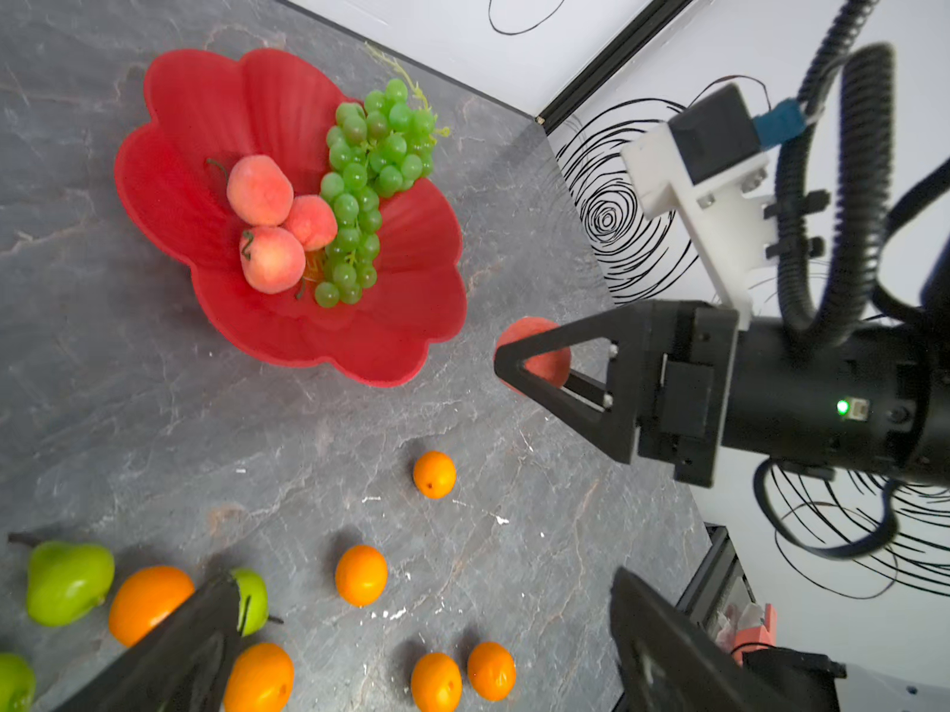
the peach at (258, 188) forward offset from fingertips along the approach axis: 0.21 meters.
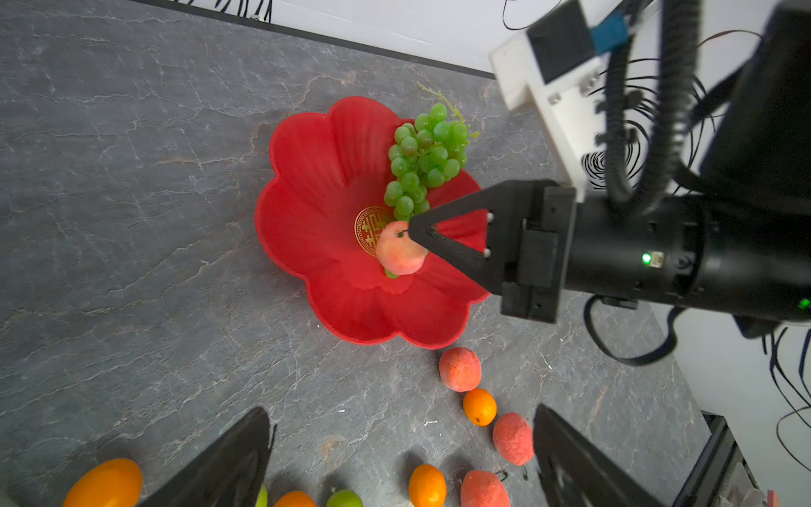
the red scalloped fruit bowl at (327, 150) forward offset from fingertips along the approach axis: 0.25 meters.
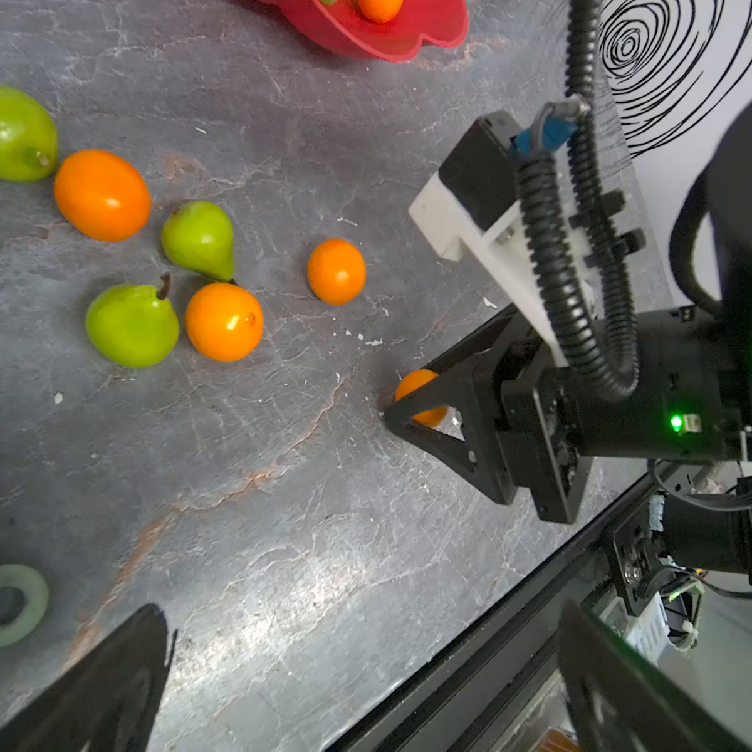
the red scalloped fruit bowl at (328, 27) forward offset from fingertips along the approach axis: 0.22 meters.
